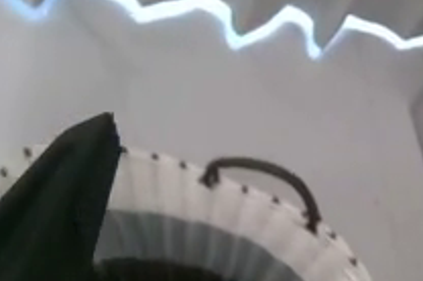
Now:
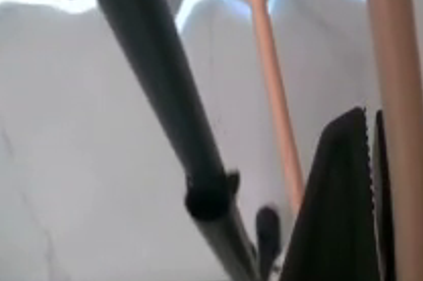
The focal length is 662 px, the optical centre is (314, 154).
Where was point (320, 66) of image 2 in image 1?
[86, 68]
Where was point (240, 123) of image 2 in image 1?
out of view
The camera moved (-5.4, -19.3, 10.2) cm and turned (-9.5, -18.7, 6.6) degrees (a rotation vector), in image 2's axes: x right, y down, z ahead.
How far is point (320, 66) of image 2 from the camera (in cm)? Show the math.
Same point in image 1: (86, 68)
Lens distortion: small
Corrected for the turn = (86, 68) rotated by (9.5, 18.7, -6.6) degrees = (293, -25)
Disparity in y = -25 - 66 = -91 px
Pixels from centre = -25 - 154 = -179 px
Depth = (focal length · move down - pixels from centre · move ahead) / disparity = (662 · (-19.3) - (-179) · 10.2) / (-91) = (-12776.6 - (-1825.8)) / (-91) = -10950.8 / (-91) = 120.3 cm
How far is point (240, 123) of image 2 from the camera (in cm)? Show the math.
Same point in image 1: out of view, so can't triangulate
Estimated depth ≈ 117.7 cm
